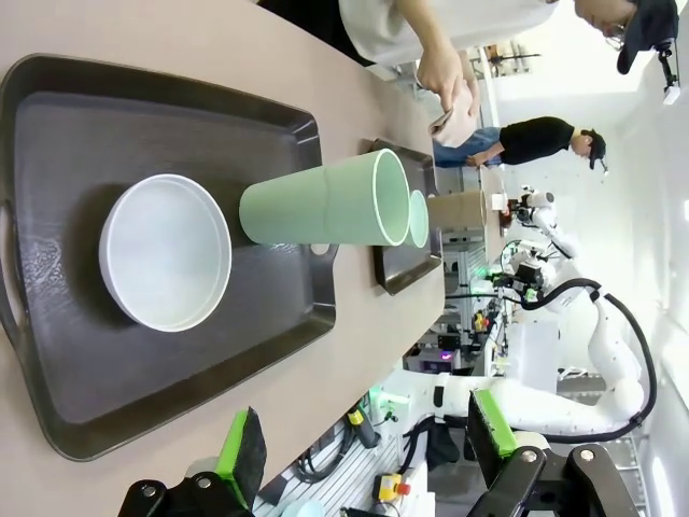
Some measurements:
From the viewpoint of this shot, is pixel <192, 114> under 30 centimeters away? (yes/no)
No.
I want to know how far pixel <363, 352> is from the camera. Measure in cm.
67.2
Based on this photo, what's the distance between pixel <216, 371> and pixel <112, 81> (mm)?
287
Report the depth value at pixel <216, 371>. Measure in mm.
373
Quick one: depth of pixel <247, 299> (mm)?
432
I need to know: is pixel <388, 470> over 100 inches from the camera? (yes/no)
No.
